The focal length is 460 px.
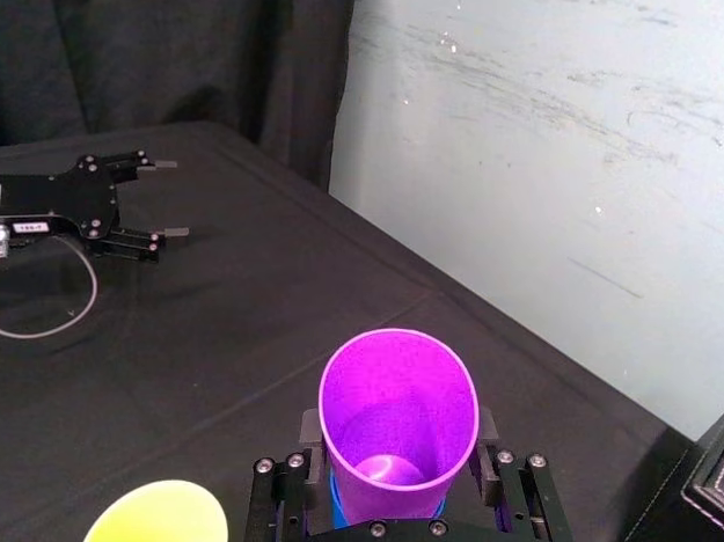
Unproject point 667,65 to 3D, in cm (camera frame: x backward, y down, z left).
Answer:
(-53.1, -24.1, -35.9)

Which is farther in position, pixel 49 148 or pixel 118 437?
pixel 49 148

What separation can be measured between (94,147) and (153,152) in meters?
0.088

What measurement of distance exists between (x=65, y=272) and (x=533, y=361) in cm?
48.1

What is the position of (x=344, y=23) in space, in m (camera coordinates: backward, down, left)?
(-0.760, -0.410, 0.029)

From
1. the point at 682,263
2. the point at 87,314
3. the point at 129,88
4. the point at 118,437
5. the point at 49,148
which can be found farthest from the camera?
the point at 129,88

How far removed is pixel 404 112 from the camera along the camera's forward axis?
0.866 meters

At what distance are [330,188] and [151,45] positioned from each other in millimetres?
491

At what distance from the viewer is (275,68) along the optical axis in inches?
33.30

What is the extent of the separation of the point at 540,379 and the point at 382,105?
0.656 meters

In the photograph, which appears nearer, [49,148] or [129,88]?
[49,148]

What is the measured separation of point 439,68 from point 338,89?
0.587ft

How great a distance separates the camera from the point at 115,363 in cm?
38.7

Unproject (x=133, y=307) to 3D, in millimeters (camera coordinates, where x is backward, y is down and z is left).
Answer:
(-441, 35, 221)

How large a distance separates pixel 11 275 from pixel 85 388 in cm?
18.4

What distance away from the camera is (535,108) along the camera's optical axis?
670 millimetres

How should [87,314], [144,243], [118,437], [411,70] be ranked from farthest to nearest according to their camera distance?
[411,70] → [87,314] → [144,243] → [118,437]

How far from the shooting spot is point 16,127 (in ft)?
2.320

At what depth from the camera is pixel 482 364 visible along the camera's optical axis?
433 mm

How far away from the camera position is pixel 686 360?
61.0cm

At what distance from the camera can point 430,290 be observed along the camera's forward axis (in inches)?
20.32

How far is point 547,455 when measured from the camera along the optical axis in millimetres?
361

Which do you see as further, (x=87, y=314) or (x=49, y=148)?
(x=49, y=148)
